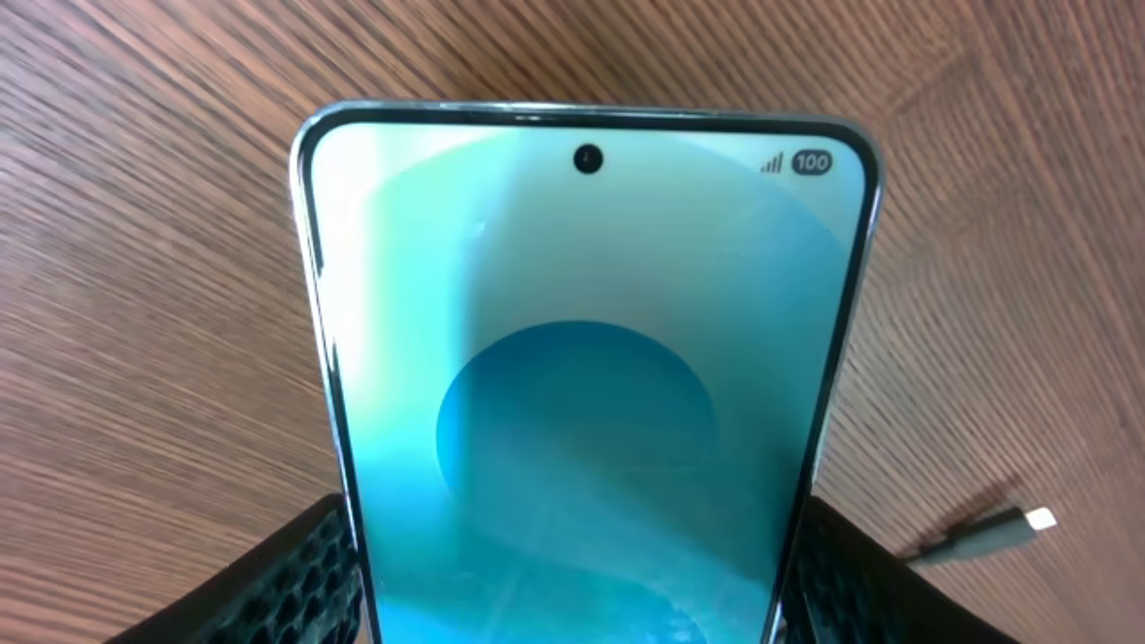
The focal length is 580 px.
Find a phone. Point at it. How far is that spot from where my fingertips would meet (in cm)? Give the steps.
Where the fingertips would meet: pixel (567, 528), depth: about 9.5 cm
Phone: pixel (582, 262), depth: about 7.0 cm
Ahead = object depth - fingertip depth = 7.0 - 9.5 = -2.5 cm
Right of the fingertips: about 0.2 cm
Down from the fingertips: about -4.1 cm
Straight-line distance = sqrt(ahead^2 + right^2 + down^2) = sqrt((-2.5)^2 + 0.2^2 + (-4.1)^2) = 4.8 cm
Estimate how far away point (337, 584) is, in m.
0.09
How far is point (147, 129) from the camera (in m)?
0.09
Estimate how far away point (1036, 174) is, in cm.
12.2
